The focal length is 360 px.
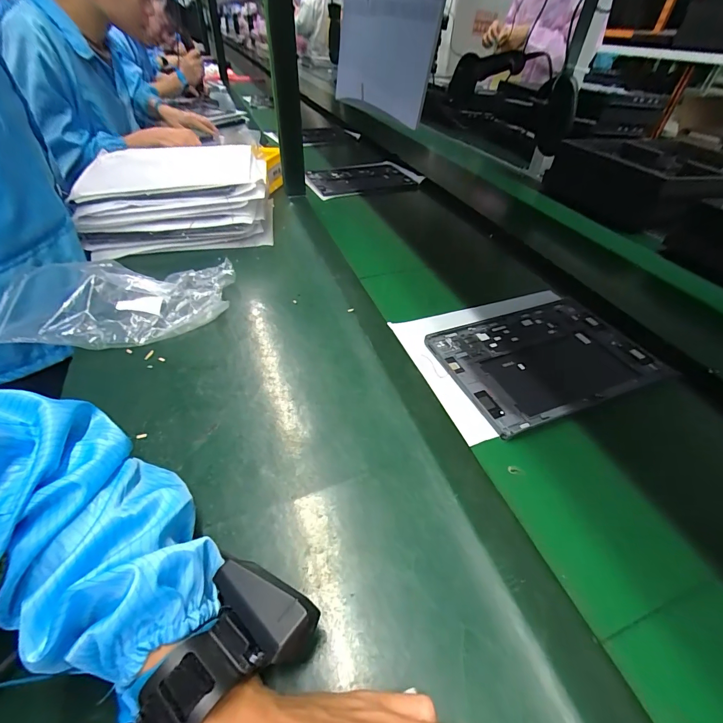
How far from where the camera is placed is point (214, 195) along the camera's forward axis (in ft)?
1.95

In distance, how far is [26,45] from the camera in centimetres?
76.3

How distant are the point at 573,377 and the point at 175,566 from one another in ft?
1.42

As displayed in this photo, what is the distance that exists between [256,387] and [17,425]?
195 mm

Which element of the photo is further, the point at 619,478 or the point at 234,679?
the point at 619,478

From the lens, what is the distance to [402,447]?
0.34 meters

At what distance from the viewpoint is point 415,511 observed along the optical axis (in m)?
0.30

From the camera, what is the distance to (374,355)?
439 millimetres

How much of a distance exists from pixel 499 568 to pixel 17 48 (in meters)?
1.25

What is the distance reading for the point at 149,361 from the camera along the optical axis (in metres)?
0.44

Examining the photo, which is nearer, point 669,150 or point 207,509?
point 207,509

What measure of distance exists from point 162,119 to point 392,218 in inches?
36.56

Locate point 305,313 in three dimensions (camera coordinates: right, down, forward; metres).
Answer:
(-0.080, -0.067, 0.508)

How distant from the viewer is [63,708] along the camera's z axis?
22.5 cm

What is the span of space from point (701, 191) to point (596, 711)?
843mm

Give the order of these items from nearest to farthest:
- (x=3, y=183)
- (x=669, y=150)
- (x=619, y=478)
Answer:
(x=619, y=478) < (x=3, y=183) < (x=669, y=150)

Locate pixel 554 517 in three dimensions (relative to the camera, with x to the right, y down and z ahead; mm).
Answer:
(169, 136, 315)

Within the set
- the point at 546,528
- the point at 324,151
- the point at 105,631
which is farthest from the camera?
the point at 324,151

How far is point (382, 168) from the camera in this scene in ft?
3.34

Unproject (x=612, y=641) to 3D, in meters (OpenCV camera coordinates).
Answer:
(0.174, 0.194, 0.249)

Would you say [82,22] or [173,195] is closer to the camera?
[173,195]

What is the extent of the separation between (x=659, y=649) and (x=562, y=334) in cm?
34.6

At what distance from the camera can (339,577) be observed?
270 millimetres
